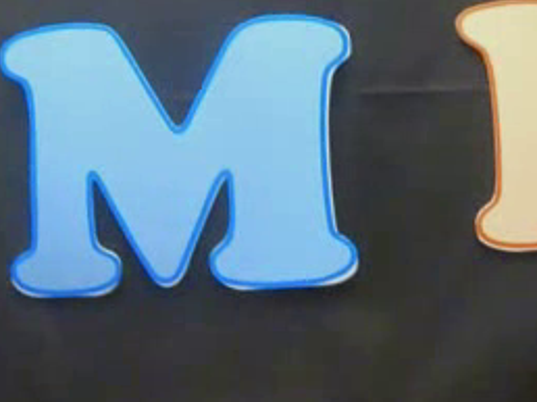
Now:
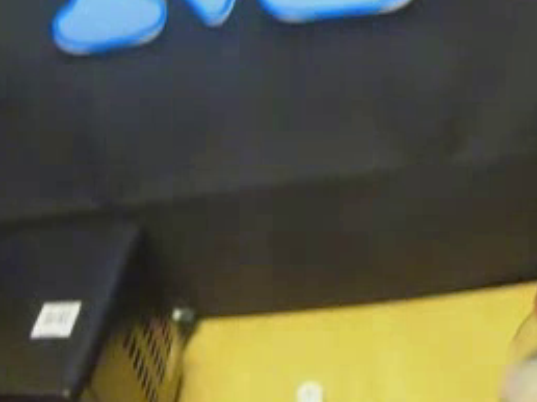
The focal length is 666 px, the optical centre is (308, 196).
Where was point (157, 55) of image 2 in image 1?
[110, 307]
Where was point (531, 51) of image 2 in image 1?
[461, 316]
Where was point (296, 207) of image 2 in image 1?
out of view
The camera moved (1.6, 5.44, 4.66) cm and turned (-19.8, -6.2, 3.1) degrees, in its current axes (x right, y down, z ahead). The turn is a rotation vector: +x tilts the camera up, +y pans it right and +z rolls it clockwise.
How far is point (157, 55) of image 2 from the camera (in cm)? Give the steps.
Same point in image 1: (110, 307)
Lens distortion: too large to triangulate
Depth by eye ≈ 54.9 cm
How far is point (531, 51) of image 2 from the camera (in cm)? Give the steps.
Same point in image 1: (461, 316)
Lens distortion: too large to triangulate
Depth by eye ≈ 56.1 cm
